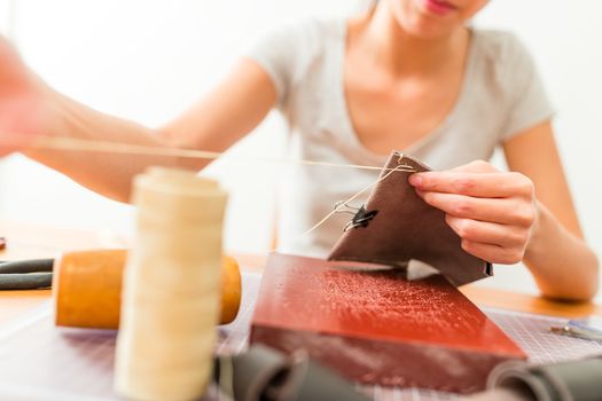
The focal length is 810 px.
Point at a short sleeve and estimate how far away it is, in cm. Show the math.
Position in the image: (522, 91)
Edge pixels: (514, 36), (526, 128)
Size in pixels = √((526 - 514)² + (128 - 36)²) = 93 px
True size ≈ 11.3 cm
Distance from the camera = focal length · true size / size in pixels = 810 · 11.3 / 93 = 98.4 cm
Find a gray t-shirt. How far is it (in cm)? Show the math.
Position in the image: (334, 134)
Edge pixels: (288, 146), (540, 81)
Size in pixels = √((540 - 288)² + (146 - 81)²) = 260 px
True size ≈ 31.1 cm
Distance from the camera = focal length · true size / size in pixels = 810 · 31.1 / 260 = 96.9 cm
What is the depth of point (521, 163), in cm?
96.4
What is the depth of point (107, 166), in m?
0.68
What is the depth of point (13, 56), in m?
0.55
